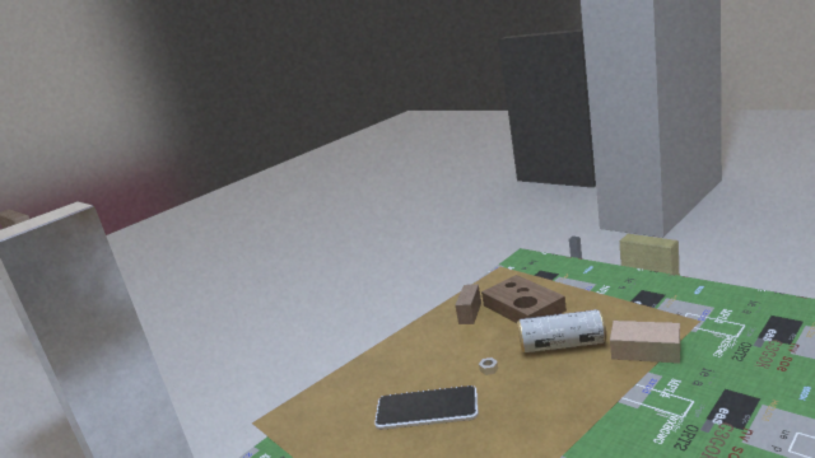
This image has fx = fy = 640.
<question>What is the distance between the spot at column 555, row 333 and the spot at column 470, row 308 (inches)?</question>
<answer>7 inches.</answer>
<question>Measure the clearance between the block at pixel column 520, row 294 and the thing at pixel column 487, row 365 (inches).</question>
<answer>4 inches.</answer>
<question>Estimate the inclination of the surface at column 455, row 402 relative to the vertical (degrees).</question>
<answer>90°.</answer>
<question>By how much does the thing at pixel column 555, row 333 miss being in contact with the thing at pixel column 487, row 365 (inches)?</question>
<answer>2 inches.</answer>
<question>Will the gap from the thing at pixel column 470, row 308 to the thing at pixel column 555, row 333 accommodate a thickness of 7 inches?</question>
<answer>No.</answer>
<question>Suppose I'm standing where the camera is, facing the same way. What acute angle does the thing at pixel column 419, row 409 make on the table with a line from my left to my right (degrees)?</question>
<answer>4°.</answer>
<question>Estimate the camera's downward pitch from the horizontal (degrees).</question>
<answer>22°.</answer>
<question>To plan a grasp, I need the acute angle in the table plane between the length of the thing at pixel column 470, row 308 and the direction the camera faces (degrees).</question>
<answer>21°.</answer>
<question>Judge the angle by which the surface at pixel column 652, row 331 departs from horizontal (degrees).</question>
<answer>0°.</answer>
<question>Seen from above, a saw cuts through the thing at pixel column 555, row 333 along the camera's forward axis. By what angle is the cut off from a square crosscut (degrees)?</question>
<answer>4°.</answer>
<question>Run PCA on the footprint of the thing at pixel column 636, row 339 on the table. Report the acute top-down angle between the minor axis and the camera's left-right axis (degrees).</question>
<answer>64°.</answer>
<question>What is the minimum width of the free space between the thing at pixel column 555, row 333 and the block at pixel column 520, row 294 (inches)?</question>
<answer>1 inch.</answer>
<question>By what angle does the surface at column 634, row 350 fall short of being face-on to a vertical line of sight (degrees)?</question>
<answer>90°.</answer>
